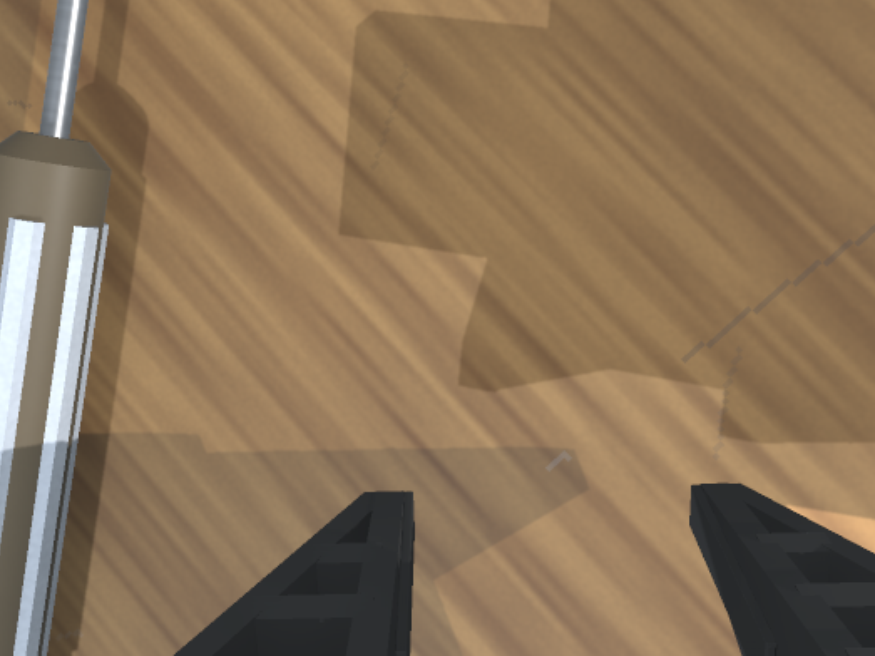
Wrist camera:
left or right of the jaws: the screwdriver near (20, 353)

Left, no doubt.

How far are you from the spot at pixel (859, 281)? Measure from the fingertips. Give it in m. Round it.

I estimate 0.04 metres.

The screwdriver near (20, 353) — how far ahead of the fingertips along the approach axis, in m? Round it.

Approximately 0.02 metres.

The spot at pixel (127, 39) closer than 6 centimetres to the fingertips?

no

